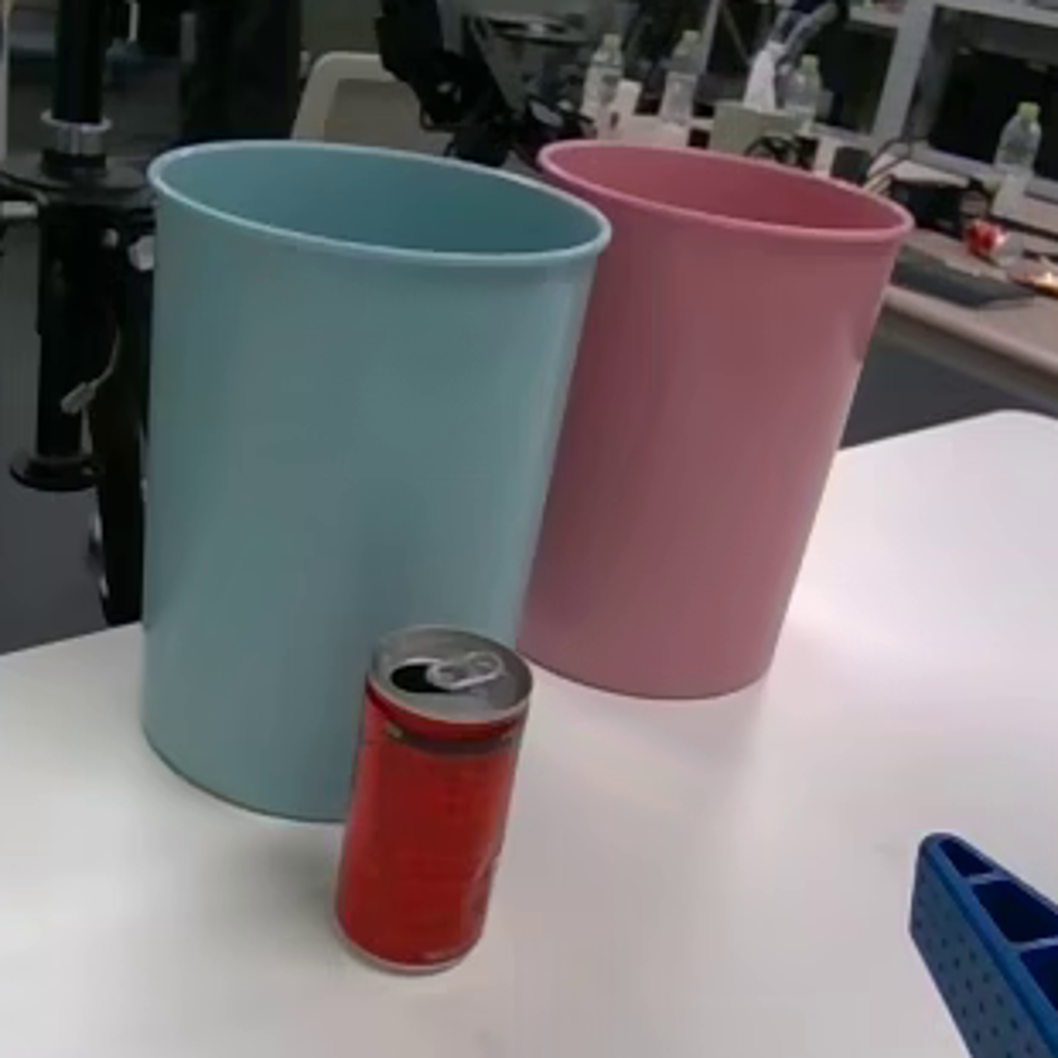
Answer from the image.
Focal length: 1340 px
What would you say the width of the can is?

2.0 inches

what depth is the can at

The can sits about 16.1 inches away.

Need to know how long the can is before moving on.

It's 4.4 inches long.

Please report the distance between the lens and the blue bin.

Approximately 17.3 inches.

